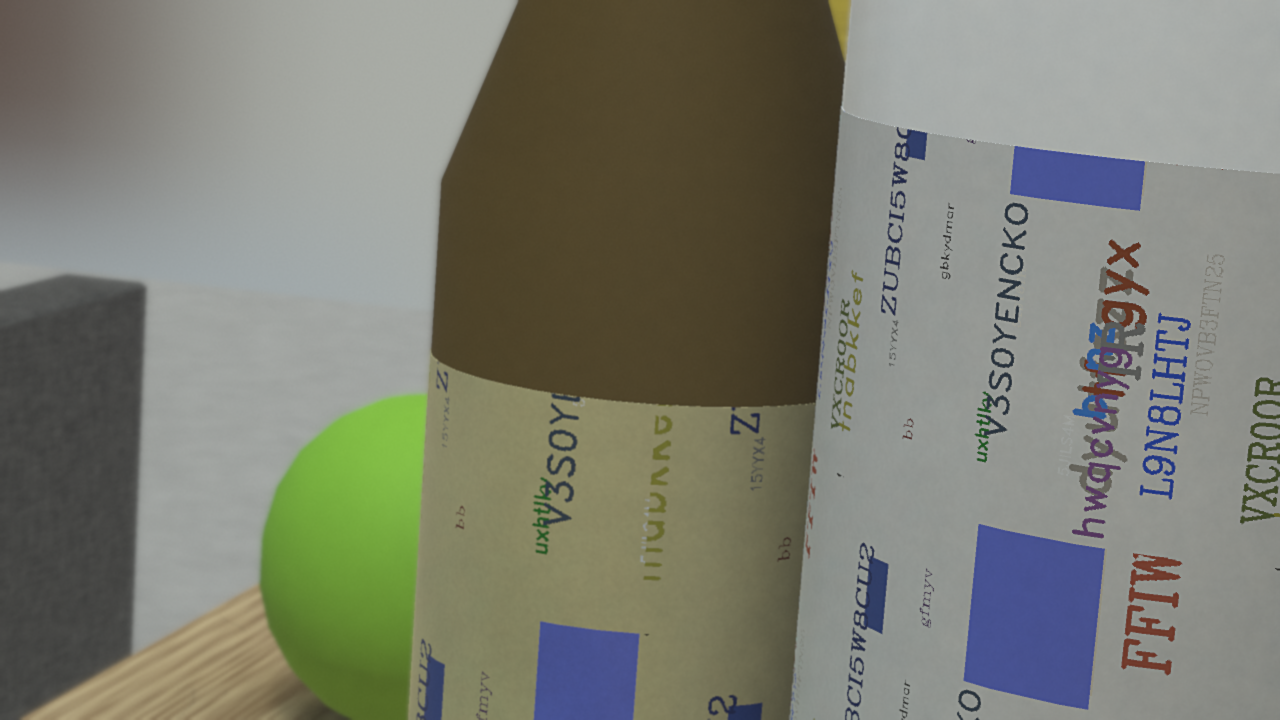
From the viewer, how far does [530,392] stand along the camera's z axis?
13.34 inches

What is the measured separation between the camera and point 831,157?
34.2 cm

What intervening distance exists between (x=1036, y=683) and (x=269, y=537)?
0.30 meters

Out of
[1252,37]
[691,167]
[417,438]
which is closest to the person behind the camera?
[1252,37]

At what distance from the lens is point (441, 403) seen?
1.157ft

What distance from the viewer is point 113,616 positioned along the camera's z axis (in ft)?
7.45

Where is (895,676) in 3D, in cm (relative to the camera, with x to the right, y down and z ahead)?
(2.8, 3.4, 29.0)

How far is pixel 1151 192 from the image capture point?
26.7 cm

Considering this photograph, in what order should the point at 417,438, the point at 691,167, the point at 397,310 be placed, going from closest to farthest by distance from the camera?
1. the point at 691,167
2. the point at 417,438
3. the point at 397,310

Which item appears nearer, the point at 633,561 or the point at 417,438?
the point at 633,561

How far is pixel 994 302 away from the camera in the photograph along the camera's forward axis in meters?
0.28

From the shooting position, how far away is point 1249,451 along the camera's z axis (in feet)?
0.88

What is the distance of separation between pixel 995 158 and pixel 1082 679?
5.4cm

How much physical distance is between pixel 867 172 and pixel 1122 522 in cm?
4.9

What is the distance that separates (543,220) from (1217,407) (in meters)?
0.10

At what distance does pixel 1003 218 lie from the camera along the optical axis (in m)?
0.28

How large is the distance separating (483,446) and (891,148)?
8.1cm

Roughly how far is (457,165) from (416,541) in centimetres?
18.8

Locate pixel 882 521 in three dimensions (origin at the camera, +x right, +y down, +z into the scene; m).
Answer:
(0.026, 0.018, 0.291)

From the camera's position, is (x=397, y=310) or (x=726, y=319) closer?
(x=726, y=319)

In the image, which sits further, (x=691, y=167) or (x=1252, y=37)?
(x=691, y=167)

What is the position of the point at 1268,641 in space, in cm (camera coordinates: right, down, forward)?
(6.4, 2.9, 27.2)

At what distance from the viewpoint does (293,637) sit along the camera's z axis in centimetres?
54.3
